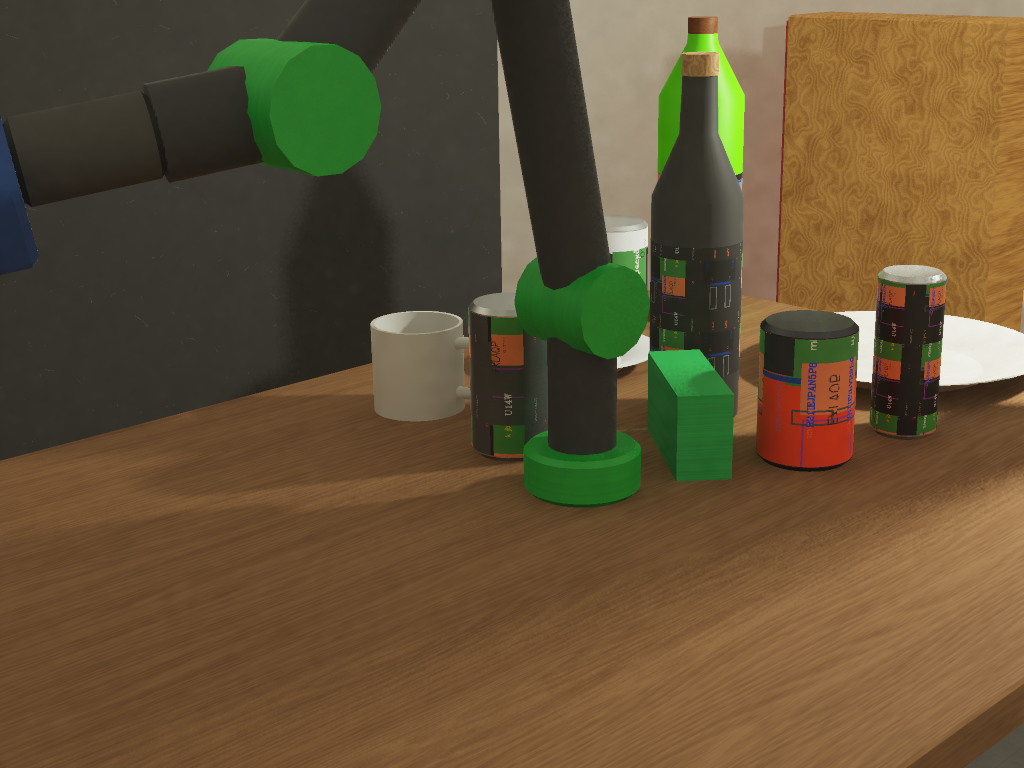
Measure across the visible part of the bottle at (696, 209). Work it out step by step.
Real size ≈ 23.8 cm
Edge pixels: (695, 349), (699, 52)
Apparent size = √((699 − 695)² + (349 − 52)²) = 297 px
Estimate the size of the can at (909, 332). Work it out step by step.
Real size ≈ 13.9 cm
Edge pixels: (903, 439), (913, 265)
Apparent size = √((913 − 903)² + (439 − 265)²) = 174 px
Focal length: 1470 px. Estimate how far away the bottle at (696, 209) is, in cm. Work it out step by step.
Depth = focal length × real size / apparent size = 1470 × 23.8 / 297 = 117.8 cm
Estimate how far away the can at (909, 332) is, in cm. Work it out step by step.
Depth = focal length × real size / apparent size = 1470 × 13.9 / 174 = 117.4 cm
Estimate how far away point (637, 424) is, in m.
1.23
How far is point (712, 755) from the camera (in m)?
0.73
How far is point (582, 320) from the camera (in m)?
1.00
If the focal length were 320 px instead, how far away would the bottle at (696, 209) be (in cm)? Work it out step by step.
Depth = focal length × real size / apparent size = 320 × 23.8 / 297 = 25.6 cm
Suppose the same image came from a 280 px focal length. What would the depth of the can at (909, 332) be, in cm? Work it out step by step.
Depth = focal length × real size / apparent size = 280 × 13.9 / 174 = 22.4 cm
